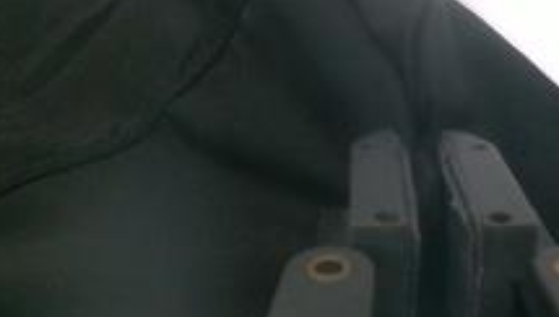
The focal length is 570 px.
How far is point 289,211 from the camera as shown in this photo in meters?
0.14

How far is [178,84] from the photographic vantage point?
0.18m

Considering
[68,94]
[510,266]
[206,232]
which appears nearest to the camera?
[510,266]

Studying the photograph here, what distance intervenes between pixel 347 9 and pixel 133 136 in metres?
0.07

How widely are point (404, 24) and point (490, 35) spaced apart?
0.03 metres

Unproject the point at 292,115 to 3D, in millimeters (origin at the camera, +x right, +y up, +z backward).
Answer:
(4, 12, -161)

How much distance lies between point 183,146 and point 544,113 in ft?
0.33

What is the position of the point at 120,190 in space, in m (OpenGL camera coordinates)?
(-0.041, -0.009, -0.159)

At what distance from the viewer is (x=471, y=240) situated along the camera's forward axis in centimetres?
7.7

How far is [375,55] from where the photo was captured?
0.511 ft

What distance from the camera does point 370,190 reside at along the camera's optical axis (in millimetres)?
89

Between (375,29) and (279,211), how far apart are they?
5.9 cm

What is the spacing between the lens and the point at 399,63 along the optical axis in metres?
0.15

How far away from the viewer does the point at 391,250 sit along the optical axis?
80 millimetres

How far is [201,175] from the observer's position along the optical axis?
0.16m

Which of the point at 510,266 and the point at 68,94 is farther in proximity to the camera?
the point at 68,94

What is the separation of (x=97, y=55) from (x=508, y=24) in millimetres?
130

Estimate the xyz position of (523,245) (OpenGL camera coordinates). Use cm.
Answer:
(3.3, -1.2, -7.3)

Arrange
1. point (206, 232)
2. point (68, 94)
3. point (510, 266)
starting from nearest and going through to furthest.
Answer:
point (510, 266) → point (206, 232) → point (68, 94)

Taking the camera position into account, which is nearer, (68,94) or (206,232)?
(206,232)

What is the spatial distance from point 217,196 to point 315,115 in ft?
0.11

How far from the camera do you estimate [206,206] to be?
0.489 ft
